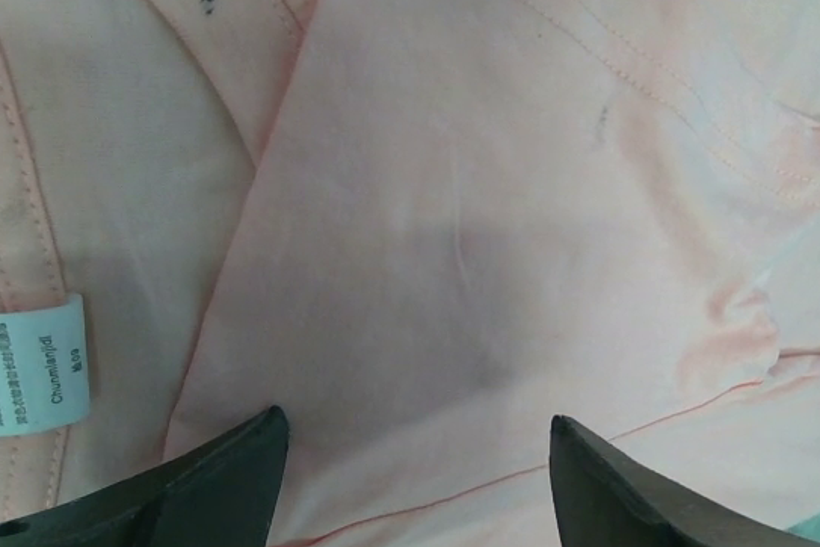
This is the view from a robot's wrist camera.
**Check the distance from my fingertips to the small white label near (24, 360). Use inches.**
Around 3 in, I'd say.

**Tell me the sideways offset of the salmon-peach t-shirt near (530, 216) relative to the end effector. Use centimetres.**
It comes to 3 cm to the right.

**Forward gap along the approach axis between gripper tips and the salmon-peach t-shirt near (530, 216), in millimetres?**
The salmon-peach t-shirt near (530, 216): 46 mm.

